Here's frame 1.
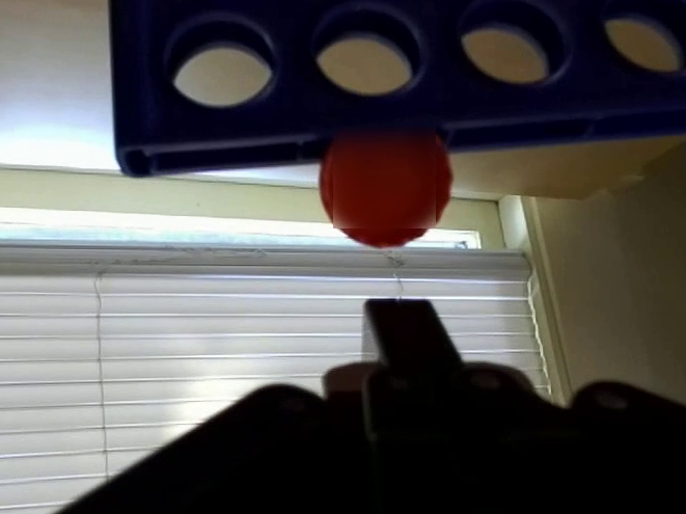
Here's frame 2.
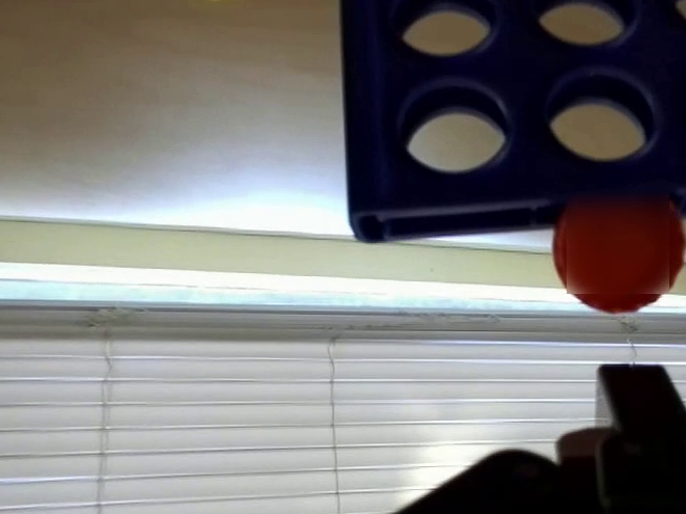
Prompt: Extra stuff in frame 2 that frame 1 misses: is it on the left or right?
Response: Left

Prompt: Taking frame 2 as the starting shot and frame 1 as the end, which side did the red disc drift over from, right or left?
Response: Right

